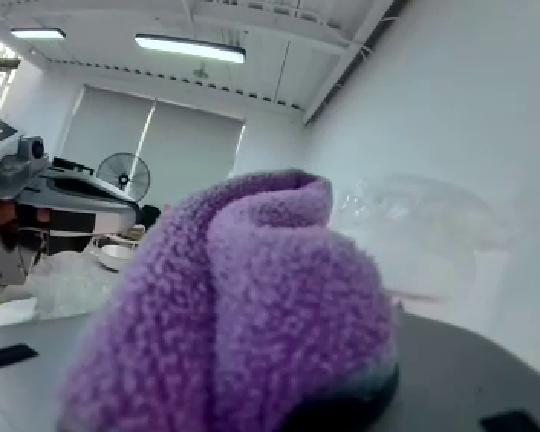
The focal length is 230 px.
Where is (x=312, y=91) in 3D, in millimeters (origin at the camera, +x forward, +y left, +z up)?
(2831, -611, 1684)

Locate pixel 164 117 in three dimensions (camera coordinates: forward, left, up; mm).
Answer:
(3497, 1838, 1653)

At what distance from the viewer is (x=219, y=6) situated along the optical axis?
1497 mm

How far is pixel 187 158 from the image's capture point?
11.897 feet

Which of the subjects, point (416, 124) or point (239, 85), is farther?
point (239, 85)

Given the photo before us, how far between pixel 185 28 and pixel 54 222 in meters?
2.770

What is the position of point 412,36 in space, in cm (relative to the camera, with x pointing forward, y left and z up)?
(100.6, -89.3, 103.3)

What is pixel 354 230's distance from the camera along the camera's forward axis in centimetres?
43.3

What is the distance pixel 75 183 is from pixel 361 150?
172.6 centimetres

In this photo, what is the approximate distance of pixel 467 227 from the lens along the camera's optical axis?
31.3 centimetres

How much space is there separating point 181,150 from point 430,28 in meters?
3.656

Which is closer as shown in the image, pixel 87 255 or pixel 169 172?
pixel 87 255

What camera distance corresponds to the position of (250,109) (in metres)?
3.487

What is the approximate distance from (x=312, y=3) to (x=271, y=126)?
7.311 ft

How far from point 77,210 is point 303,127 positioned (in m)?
3.802

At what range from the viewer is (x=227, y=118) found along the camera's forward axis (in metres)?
3.587

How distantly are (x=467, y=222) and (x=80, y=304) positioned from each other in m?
2.461

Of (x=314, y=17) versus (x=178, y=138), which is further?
(x=178, y=138)

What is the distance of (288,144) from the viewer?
3615mm

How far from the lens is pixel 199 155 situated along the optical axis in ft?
11.931

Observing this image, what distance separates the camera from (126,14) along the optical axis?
4.752 feet

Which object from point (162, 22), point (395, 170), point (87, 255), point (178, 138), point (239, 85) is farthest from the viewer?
point (178, 138)

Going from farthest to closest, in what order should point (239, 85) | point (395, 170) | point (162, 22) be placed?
point (239, 85)
point (162, 22)
point (395, 170)
